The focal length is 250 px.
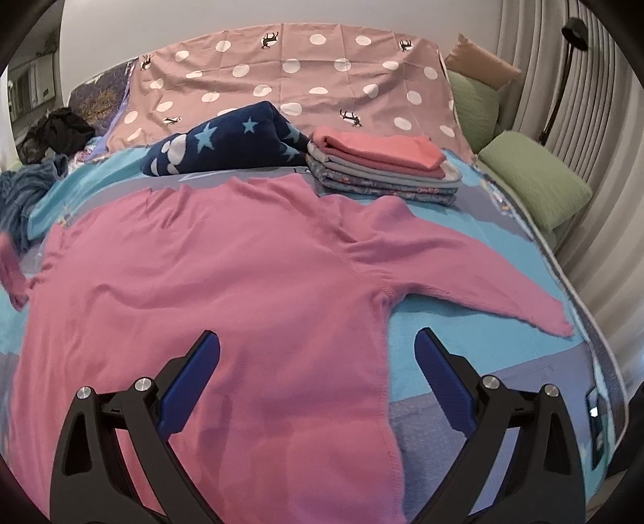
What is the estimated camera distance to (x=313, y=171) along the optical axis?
34.2 cm

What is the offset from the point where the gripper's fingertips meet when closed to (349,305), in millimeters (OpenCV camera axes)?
(21, -5, 49)

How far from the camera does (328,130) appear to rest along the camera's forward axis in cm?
34.3

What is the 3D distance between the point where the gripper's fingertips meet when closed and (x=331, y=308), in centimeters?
4.7

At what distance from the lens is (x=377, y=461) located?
0.353 feet

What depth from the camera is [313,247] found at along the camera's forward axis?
22.2cm

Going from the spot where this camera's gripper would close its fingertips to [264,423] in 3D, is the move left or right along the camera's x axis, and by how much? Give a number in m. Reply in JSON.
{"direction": "left", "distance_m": 0.034}

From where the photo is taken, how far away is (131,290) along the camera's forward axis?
0.17m

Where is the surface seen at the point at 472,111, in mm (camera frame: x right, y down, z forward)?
(731, -716, 848)

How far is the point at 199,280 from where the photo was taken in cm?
18.4

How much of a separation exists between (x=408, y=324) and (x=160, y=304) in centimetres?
20.2

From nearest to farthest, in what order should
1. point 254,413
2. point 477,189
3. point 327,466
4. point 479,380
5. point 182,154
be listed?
point 479,380 → point 327,466 → point 254,413 → point 182,154 → point 477,189

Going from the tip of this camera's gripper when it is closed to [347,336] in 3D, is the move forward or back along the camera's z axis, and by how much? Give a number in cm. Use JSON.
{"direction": "forward", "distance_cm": 3.7}

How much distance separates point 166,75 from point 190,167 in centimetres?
81.1

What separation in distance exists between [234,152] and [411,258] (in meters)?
0.31

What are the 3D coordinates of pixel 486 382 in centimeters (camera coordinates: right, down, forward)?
(5.7, 4.1, 6.2)

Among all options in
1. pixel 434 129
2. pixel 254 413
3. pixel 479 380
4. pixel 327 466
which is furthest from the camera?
pixel 434 129

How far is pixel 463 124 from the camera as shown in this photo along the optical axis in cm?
87.2

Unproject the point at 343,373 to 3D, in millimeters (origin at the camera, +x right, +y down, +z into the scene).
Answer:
(16, 73, 151)

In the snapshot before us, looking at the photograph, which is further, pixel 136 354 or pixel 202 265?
pixel 202 265

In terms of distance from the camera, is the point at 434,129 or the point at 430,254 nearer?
the point at 430,254

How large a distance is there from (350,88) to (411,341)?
914 mm

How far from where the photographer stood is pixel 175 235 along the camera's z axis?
22.4cm

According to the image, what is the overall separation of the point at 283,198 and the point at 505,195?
2.129ft

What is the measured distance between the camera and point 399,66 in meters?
0.75

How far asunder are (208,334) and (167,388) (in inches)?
1.56

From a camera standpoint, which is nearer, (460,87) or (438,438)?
(438,438)
